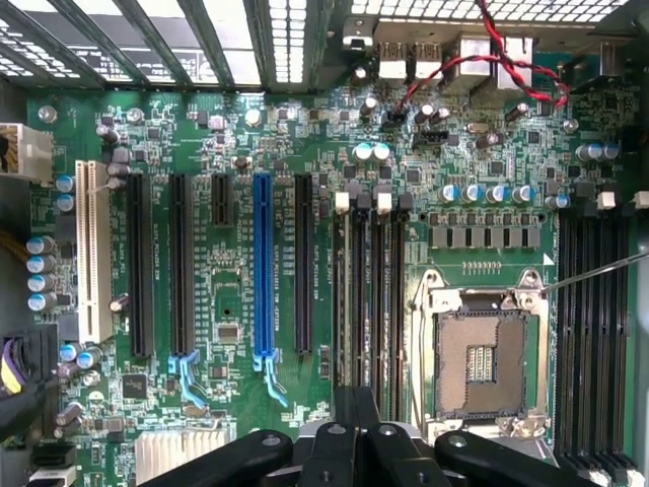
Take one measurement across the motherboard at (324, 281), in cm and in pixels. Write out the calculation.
Physical size ≈ 31.6 cm
Opposite edges: (38, 290), (633, 273)
Size in pixels = √((633 − 38)² + (290 − 273)²) = 595 px
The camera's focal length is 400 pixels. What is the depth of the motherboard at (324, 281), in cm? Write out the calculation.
Distance = focal length × physical size / size in pixels = 400 × 31.6 / 595 = 21.2 cm
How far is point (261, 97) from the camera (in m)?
0.204
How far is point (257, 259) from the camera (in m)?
0.199
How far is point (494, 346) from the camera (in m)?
0.217
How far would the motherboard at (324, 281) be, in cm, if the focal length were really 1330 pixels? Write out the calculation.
Distance = focal length × physical size / size in pixels = 1330 × 31.6 / 595 = 70.6 cm
